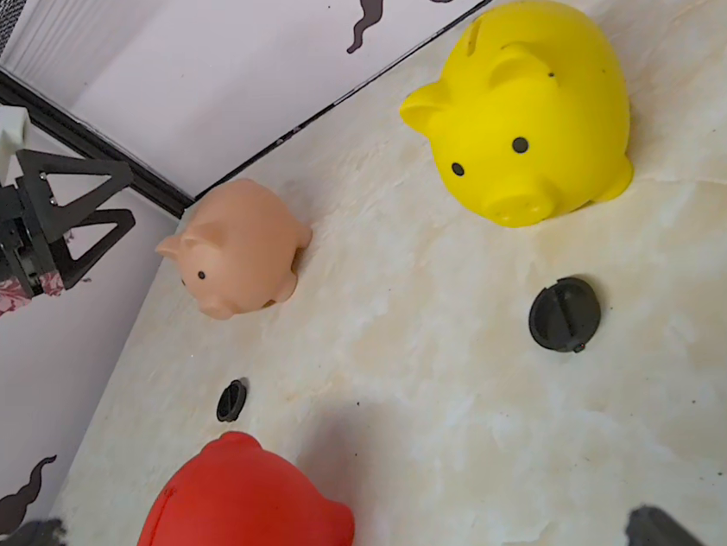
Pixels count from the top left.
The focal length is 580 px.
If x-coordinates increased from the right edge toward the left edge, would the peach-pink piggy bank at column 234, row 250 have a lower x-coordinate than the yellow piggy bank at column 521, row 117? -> no
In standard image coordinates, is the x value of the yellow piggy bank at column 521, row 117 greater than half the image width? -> yes
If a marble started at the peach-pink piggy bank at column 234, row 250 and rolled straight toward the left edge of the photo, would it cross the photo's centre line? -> no
